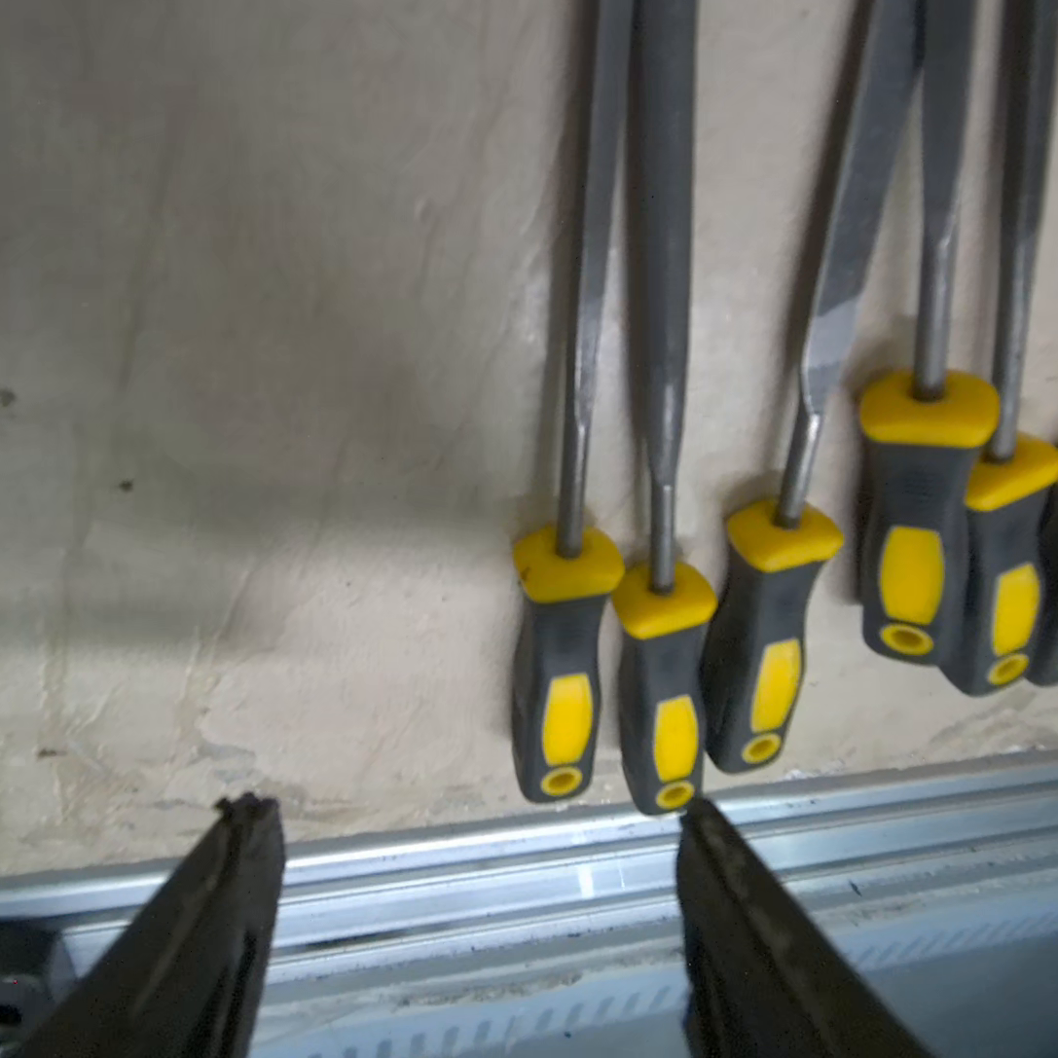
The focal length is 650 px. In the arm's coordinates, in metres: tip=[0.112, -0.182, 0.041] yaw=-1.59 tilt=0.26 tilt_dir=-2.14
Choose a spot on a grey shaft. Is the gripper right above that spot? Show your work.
Grey shaft: at (608, 74)
Spot straight below the gripper: (445, 660)
Error right in the image ≈ 0.021 m
Error up in the image ≈ 0.088 m
Image right, in the arm's axes = (cos(yaw), sin(yaw)) = (cos(-1.59), sin(-1.59)) = (-0.019, -1.000)
Image up, in the arm's axes = (-sin(yaw), cos(yaw)) = (1.000, -0.019)
Move = error right × image right + error up × image up = 0.021 × (-0.019, -1.000) + 0.088 × (1.000, -0.019) = (0.088, -0.023) m
New position = tip + move = (0.112, -0.182) + (0.088, -0.023) = (0.200, -0.205) m
Length of the move = √(0.088² + (-0.023)²) = 0.091 m
Lined up (within 0.02 m)? 0.091 ≥ 0.02, so no
